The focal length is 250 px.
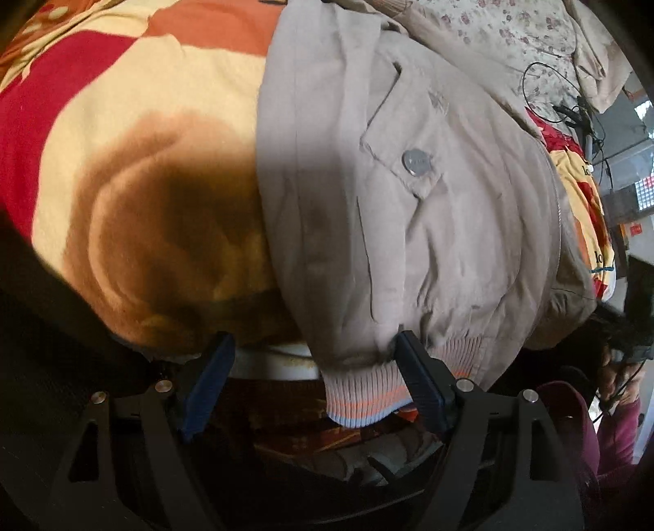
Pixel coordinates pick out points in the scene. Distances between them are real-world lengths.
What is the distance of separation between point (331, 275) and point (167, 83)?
11.4 cm

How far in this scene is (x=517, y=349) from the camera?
0.427 feet

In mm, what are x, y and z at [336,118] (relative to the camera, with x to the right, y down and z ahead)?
(9, -62, 91)

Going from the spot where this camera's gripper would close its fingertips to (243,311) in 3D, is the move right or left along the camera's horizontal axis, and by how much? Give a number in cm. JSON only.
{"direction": "left", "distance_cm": 3.1}

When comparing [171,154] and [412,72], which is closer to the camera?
[171,154]

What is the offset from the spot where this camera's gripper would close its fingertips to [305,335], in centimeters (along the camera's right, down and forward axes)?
(-0.4, -0.6, -2.6)

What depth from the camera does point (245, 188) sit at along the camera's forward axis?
9.3 centimetres

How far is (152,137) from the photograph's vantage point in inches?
2.98

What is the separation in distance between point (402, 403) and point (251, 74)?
7.39 inches

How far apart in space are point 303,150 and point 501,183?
0.14 meters

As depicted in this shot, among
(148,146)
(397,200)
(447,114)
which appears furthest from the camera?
(447,114)

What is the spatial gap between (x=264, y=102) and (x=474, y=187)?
12.6 cm

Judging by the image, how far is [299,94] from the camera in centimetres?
9.0

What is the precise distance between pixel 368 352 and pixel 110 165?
5.32 inches

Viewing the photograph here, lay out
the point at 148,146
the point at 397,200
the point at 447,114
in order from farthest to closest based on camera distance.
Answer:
the point at 447,114 > the point at 397,200 > the point at 148,146

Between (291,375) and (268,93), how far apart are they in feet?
0.51

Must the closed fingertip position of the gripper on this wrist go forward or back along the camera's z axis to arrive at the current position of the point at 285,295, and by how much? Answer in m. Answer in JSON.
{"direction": "back", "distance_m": 0.028}

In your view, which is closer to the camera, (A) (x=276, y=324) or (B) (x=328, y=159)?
(B) (x=328, y=159)

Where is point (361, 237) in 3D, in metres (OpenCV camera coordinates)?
(0.018, -0.012, 0.095)

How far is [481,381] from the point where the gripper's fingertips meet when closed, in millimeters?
131

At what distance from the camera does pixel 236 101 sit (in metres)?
0.09

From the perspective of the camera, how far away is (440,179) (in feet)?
0.37

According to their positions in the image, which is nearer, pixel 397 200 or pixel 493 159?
pixel 397 200

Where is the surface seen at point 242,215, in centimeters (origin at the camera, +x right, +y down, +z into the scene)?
(-2.8, -2.0, 9.3)

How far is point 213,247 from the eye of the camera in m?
0.09

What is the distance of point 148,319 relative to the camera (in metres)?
0.09

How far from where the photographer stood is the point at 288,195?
0.09m
